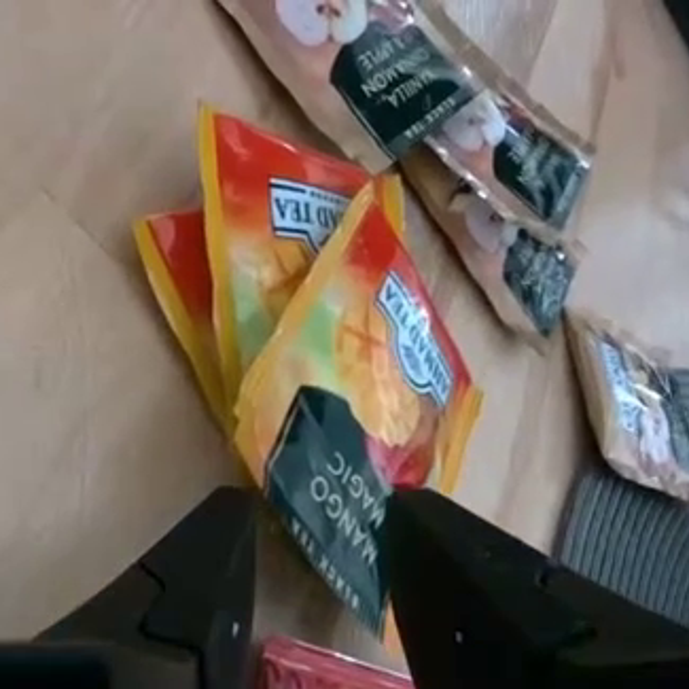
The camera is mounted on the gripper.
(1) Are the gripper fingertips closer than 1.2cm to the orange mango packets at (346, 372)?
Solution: No
